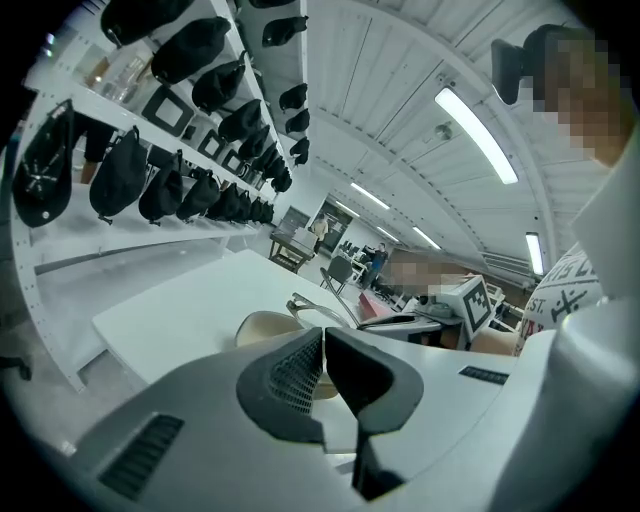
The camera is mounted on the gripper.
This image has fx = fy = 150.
Measured from the camera, the spot at pixel (248, 132) is 1.8 feet away.
In camera coordinates, the spot at pixel (357, 134) has a depth of 7.0 feet.
As the crow flies, the spot at pixel (370, 120) to the spot at pixel (248, 132) is 7.3 feet.
The spot at pixel (380, 216) sits 14.2 feet from the camera.
The distance from the camera to the spot at pixel (437, 233) is 12.8 feet.
The estimated distance from the spot at pixel (224, 289) to the spot at pixel (322, 205) is 14.2 feet.
The spot at pixel (322, 205) sits 14.2 feet from the camera.
In camera coordinates, the spot at pixel (224, 289) has a depth of 1.0 feet.
